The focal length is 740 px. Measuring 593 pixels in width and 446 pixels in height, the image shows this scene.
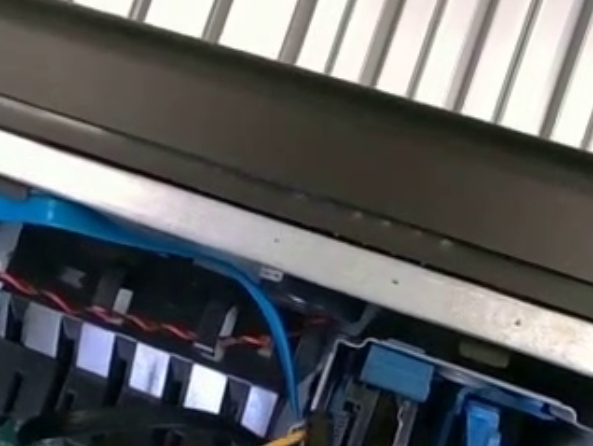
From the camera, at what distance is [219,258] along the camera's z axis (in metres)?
0.20

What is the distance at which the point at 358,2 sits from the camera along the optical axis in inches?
14.48

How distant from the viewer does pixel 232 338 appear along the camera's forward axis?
0.23 metres

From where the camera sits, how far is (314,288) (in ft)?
0.62

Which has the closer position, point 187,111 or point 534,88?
point 187,111

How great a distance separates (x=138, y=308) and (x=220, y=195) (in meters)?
0.08

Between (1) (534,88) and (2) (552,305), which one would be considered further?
(1) (534,88)

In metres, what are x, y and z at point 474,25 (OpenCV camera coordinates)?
(0.083, -0.092, 0.360)

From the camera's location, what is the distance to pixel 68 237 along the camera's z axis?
248 mm

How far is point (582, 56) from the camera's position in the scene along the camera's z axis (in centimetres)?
35.3

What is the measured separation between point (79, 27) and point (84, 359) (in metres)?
0.12

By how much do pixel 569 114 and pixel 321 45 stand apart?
0.12 meters

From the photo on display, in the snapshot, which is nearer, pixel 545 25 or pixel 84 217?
pixel 84 217

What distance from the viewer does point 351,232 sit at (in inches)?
6.62

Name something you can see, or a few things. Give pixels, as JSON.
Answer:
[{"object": "blue cable", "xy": [219, 262]}]

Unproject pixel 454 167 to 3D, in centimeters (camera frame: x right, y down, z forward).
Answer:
(3.5, -1.2, 16.7)

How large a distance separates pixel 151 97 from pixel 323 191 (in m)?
0.05

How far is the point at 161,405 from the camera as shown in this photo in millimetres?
242
